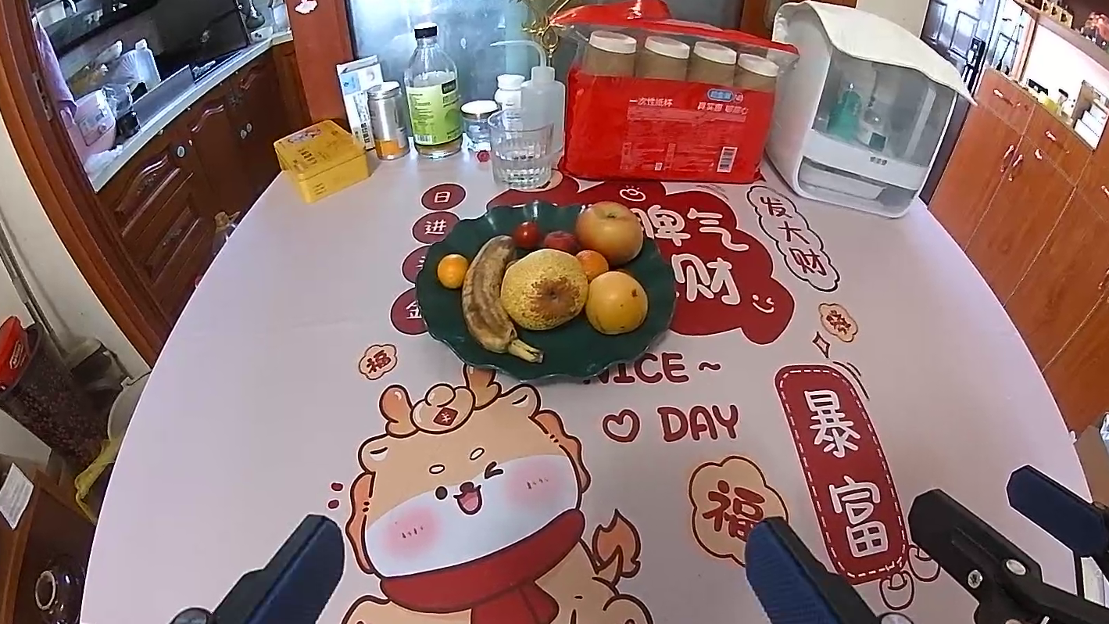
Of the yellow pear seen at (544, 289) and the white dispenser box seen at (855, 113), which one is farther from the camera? The white dispenser box is farther.
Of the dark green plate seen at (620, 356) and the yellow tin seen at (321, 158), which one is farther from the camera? The yellow tin is farther.
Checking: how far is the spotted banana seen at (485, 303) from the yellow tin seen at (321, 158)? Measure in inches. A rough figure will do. I'd say 15 in.
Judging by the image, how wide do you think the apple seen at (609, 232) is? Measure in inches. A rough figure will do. I'd say 3 in.
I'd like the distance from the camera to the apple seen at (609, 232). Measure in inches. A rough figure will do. About 17 in from the camera.
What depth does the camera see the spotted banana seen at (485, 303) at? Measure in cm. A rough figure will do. 40 cm from the camera.
